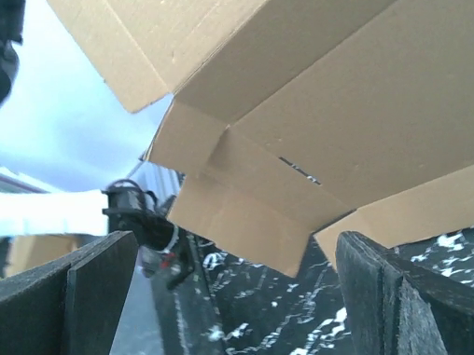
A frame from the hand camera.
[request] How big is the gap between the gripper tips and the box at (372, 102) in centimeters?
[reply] 19 centimeters.
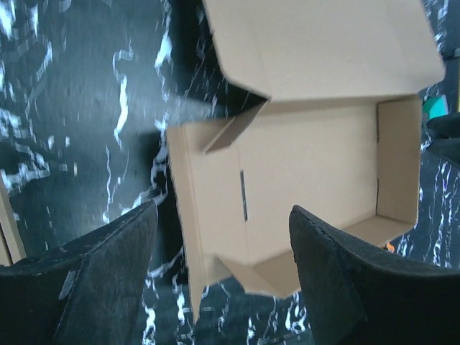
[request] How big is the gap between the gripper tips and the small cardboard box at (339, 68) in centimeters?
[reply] 25 centimeters.
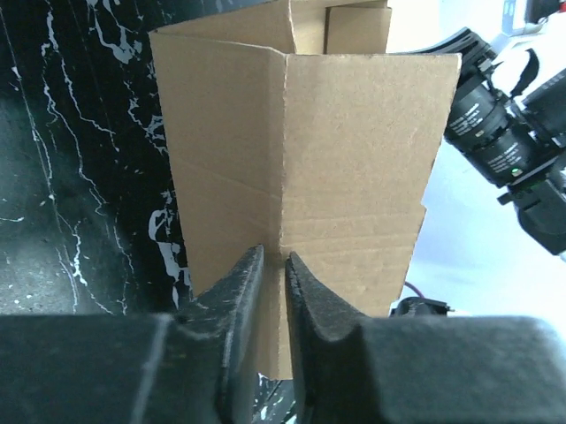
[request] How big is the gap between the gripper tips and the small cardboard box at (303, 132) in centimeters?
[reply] 5 centimeters.
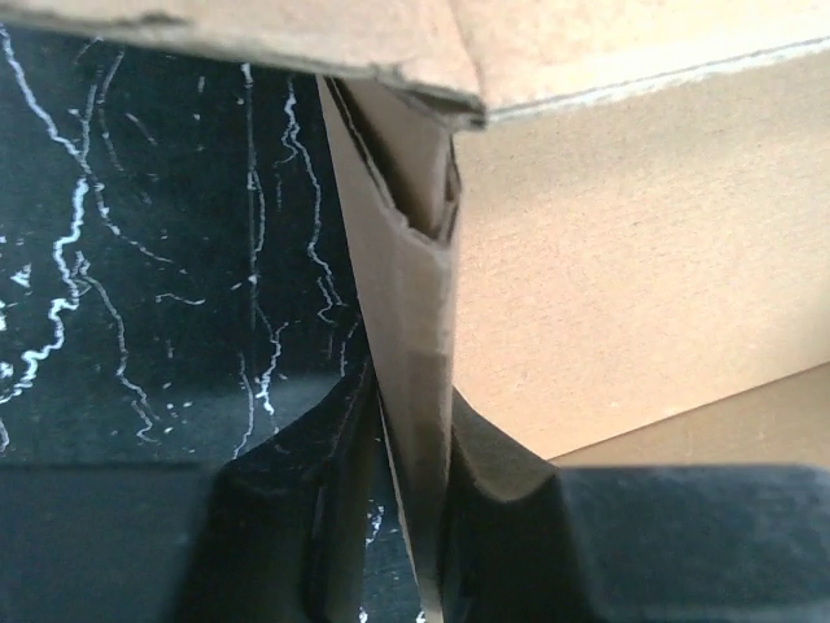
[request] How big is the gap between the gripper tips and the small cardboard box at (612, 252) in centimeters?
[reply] 10 centimeters.
